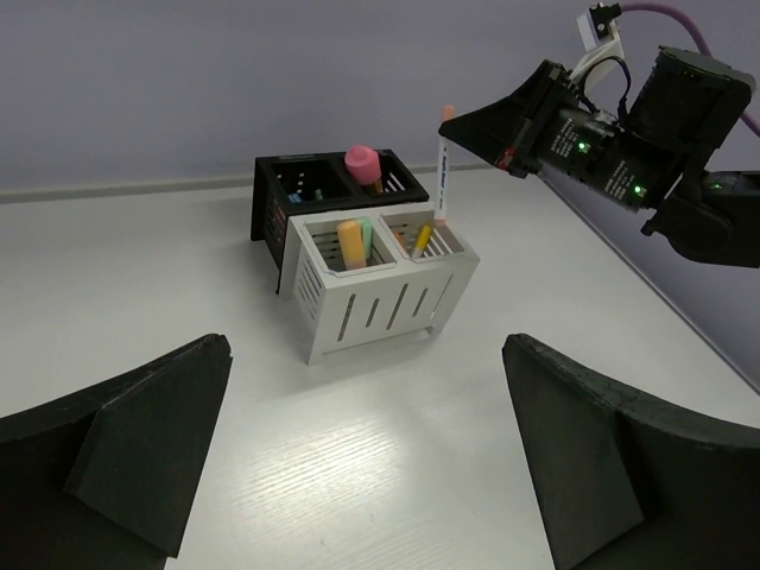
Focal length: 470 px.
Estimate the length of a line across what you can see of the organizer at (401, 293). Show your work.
Real size ≈ 23.0 cm
Edges: (284, 294), (471, 248)
Size in pixels = √((471 − 284)² + (294 − 248)²) = 193 px
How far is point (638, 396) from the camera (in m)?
0.092
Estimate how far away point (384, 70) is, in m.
0.717
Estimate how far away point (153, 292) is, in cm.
53.6
